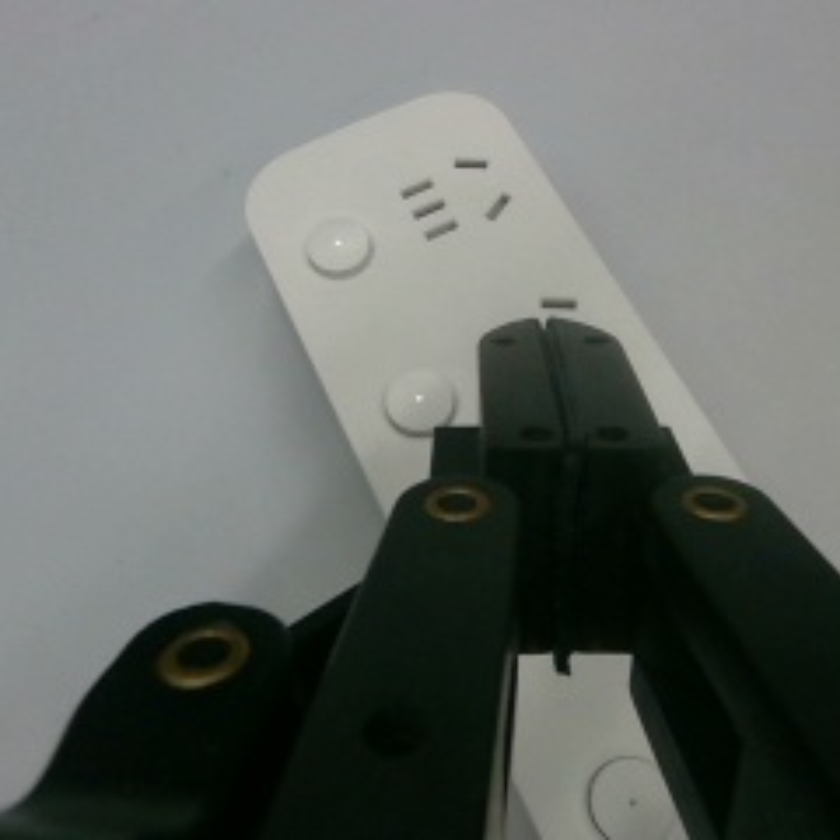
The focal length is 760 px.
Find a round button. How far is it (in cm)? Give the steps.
Position in the image: (421, 404)
Endpoints: (395, 427), (442, 379)
Size in the image = √((442 - 395)² + (427 - 379)²) = 67 px
Actual size ≈ 1.4 cm
Depth = focal length × actual size / size in the image = 760 × 1.4 / 67 = 15.9 cm
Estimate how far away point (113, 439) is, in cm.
18.7
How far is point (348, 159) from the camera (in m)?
0.179
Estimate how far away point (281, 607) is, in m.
0.171
